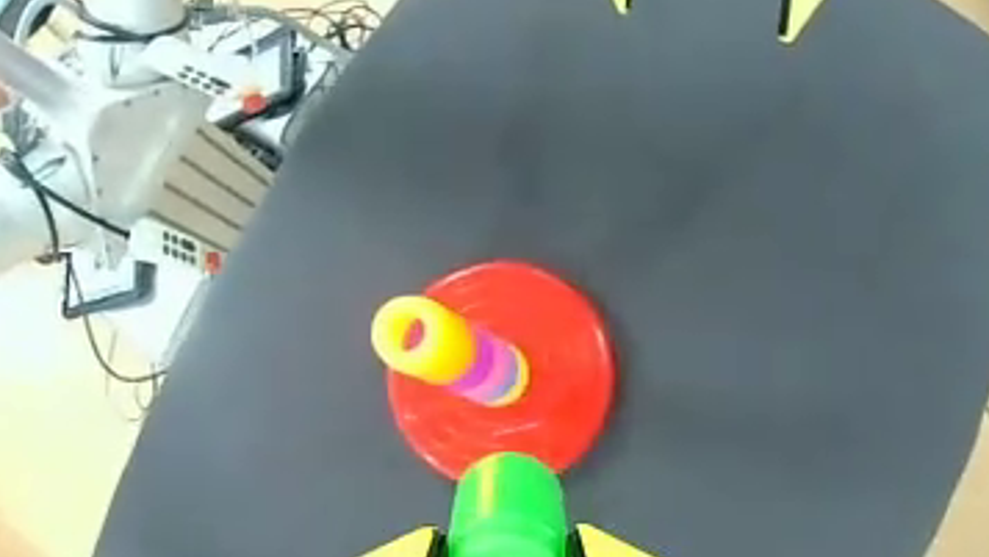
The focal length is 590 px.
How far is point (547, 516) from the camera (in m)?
0.126
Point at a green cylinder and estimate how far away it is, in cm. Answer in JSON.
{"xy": [508, 522], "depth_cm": 12.1}
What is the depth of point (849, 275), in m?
0.431
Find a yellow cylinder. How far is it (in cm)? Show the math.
Pixel: (422, 339)
Edge pixels: (411, 376), (436, 302)
Size in the image = √((436 - 411)² + (376 - 302)²) = 78 px
Actual size ≈ 2.9 cm
Depth = focal length · actual size / size in the image = 590 · 2.9 / 78 = 21.9 cm
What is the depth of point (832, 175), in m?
0.443
